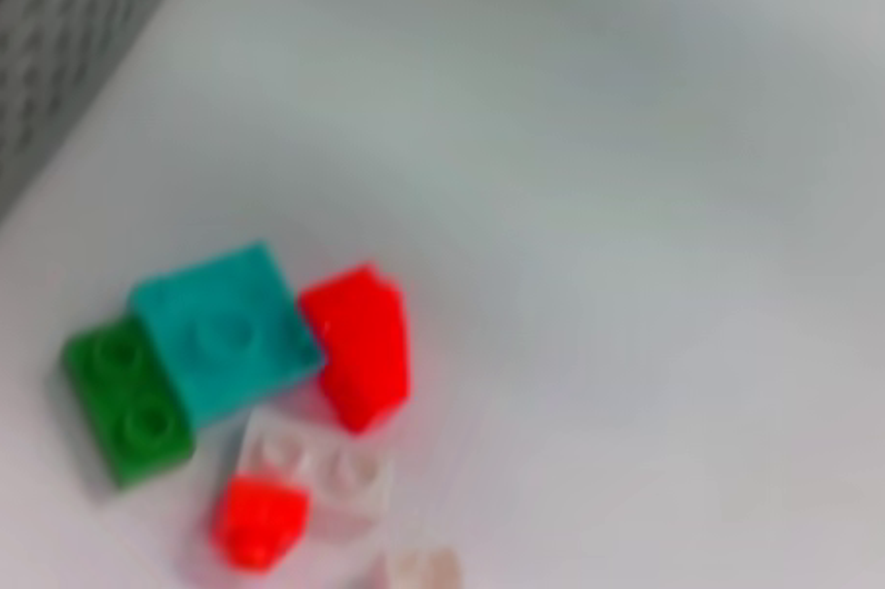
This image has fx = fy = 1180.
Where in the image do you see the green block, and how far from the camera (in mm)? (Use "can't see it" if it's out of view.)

(x=129, y=399), 230 millimetres

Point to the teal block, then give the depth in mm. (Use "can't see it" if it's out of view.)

(x=226, y=337), 243 millimetres

